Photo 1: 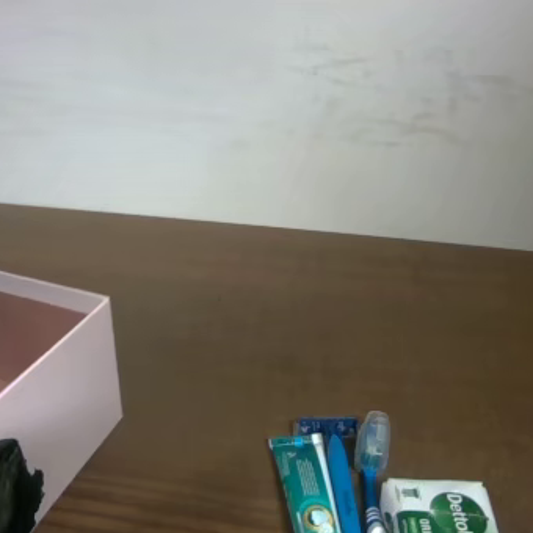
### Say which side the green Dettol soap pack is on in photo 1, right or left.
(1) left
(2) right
(2) right

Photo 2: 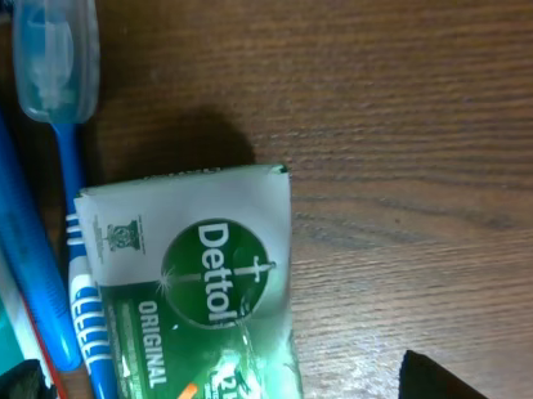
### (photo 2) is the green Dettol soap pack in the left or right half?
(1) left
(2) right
(1) left

